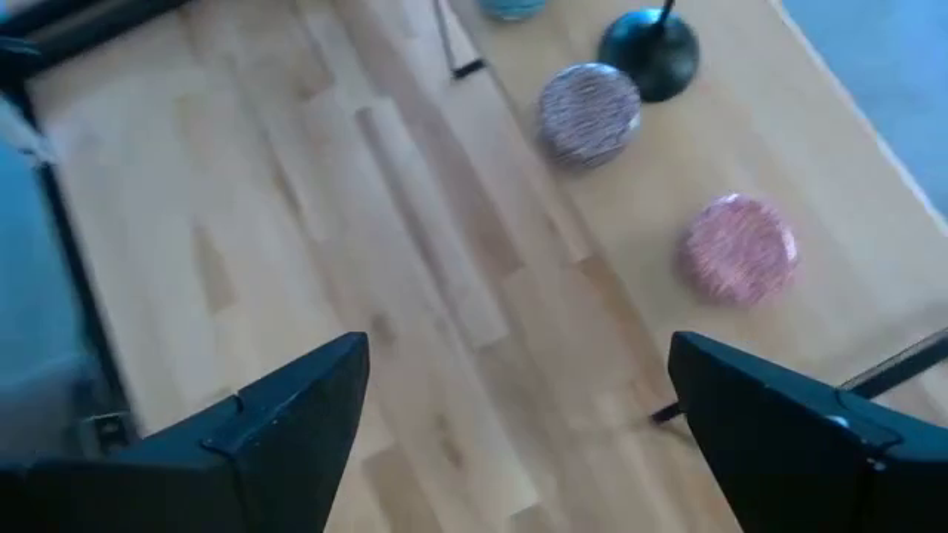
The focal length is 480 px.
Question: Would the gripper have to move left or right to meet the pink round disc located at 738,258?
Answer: right

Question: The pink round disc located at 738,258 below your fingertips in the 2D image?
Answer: no

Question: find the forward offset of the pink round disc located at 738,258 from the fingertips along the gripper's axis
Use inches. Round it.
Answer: 6

